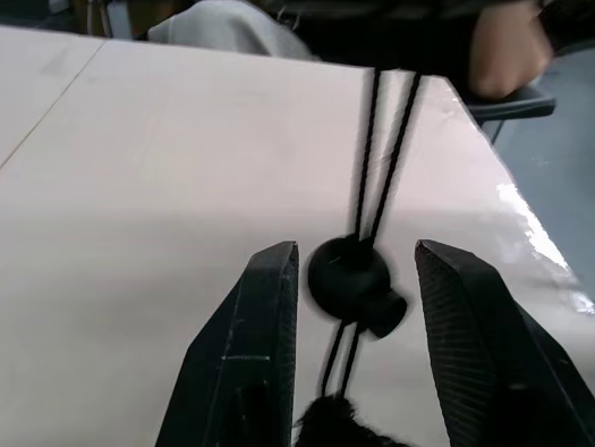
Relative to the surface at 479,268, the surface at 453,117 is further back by 38 centimetres.
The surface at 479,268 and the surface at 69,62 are 48 centimetres apart.
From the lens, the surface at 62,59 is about 45 centimetres away.
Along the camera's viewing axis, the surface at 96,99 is 40 centimetres out.
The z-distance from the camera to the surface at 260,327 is 7 centimetres.
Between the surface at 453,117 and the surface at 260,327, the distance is 44 centimetres.
